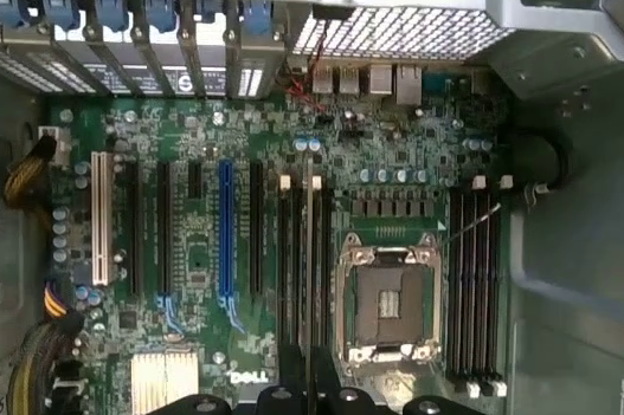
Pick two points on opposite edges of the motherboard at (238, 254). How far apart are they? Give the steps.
Real span ≈ 31.8 cm
Endpoints: (51, 266), (503, 239)
Span in the image = sqrt((503 - 51)^2 + (266 - 239)^2) = 453 px
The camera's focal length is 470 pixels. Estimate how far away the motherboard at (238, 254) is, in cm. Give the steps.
Distance = focal length * real span / span in the image = 470 * 31.8 / 453 = 33.0 cm
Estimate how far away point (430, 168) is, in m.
0.333
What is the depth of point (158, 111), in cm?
31.4
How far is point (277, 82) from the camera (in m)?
0.309
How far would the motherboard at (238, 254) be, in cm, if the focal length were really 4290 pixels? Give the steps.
Distance = focal length * real span / span in the image = 4290 * 31.8 / 453 = 301.2 cm
